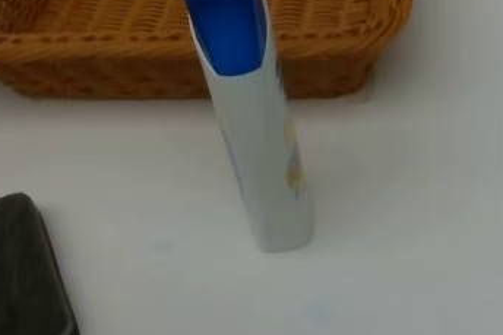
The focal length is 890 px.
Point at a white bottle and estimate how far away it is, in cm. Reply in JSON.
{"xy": [249, 104], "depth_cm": 38.5}
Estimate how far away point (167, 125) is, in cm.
54.0
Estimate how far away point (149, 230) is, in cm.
48.4
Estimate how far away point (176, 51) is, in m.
0.49
